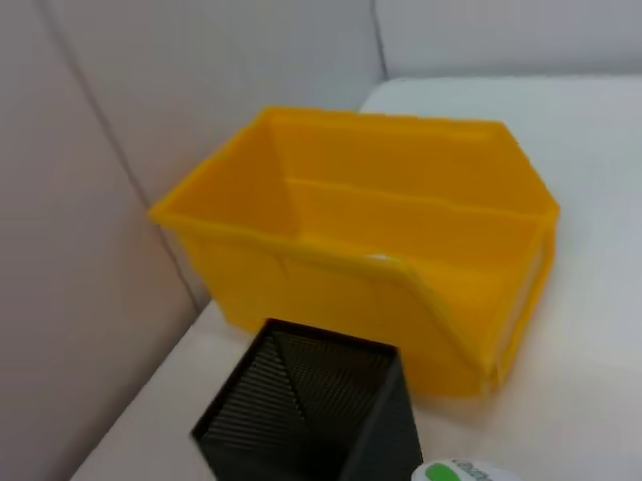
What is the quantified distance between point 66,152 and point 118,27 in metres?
0.089

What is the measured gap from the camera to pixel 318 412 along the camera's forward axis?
0.325 m

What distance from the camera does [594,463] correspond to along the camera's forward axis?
0.324 metres

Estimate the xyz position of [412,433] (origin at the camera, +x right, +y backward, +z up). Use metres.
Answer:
(0.048, -0.300, -0.093)

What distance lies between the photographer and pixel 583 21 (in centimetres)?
61.0

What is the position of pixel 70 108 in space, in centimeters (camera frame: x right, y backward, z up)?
(-14.7, -37.1, 8.1)

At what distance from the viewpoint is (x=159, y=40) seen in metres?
0.424

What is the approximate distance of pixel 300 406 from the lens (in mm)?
327

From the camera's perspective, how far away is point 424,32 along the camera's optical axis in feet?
2.226

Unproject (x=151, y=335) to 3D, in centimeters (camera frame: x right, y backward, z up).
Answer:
(-12.1, -45.6, -6.9)

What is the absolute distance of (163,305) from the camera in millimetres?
462

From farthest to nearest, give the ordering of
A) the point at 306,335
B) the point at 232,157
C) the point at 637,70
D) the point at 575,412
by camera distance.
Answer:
the point at 637,70 → the point at 232,157 → the point at 575,412 → the point at 306,335

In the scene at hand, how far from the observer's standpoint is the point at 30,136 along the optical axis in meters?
0.351

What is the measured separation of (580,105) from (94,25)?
1.407 ft

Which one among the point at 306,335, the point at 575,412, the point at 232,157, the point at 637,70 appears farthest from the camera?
the point at 637,70

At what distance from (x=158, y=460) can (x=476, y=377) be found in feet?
0.674

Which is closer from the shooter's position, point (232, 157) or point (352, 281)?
point (352, 281)

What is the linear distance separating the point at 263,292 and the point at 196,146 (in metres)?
0.143

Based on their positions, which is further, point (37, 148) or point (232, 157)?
point (232, 157)

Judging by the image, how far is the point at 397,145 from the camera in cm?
41.1

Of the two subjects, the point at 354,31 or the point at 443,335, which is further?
the point at 354,31

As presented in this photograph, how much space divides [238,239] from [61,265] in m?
0.117

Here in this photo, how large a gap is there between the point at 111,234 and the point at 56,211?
4.5cm
